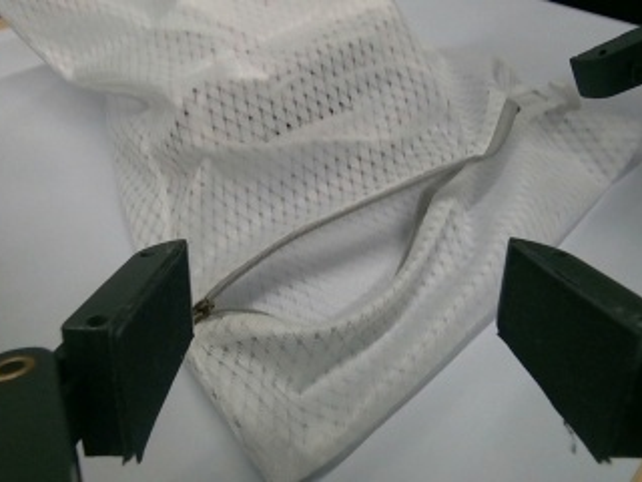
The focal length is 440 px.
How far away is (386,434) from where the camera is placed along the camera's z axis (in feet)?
0.488

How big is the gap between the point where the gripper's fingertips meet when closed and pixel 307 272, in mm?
81

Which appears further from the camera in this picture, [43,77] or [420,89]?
[43,77]

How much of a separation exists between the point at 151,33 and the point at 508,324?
0.740ft

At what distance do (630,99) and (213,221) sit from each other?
0.939ft

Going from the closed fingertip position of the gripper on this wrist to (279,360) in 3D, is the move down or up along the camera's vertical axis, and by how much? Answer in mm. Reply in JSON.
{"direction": "down", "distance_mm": 38}

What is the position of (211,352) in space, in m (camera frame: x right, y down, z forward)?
(-0.042, 0.043, 0.165)

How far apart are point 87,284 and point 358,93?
15.5 centimetres

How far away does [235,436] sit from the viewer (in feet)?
0.477

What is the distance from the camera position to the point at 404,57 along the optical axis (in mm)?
222

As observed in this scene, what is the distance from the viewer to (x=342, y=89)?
0.214m

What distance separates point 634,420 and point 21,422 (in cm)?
8.6

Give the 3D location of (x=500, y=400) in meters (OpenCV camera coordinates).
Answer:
(0.065, 0.058, 0.160)

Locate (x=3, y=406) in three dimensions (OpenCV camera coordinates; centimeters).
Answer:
(-4.1, 2.1, 5.4)

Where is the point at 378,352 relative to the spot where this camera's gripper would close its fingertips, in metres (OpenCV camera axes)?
(0.018, 0.035, 0.056)

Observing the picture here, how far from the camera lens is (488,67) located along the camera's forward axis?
12.59 inches

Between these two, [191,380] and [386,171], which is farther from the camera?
[386,171]

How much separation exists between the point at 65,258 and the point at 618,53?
25.3cm

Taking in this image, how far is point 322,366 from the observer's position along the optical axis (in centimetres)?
16.4

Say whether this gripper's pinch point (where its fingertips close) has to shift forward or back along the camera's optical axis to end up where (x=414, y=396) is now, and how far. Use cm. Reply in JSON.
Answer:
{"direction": "forward", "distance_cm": 4.5}

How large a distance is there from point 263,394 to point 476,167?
0.548ft

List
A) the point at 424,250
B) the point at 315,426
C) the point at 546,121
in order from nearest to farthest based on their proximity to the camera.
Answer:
1. the point at 315,426
2. the point at 424,250
3. the point at 546,121

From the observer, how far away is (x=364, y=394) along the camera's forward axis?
0.158 m

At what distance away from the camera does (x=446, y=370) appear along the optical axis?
0.166 metres

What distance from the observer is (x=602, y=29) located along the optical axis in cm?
38.0

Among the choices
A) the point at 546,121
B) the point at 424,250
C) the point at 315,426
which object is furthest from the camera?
the point at 546,121

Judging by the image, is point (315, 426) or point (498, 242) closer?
point (315, 426)
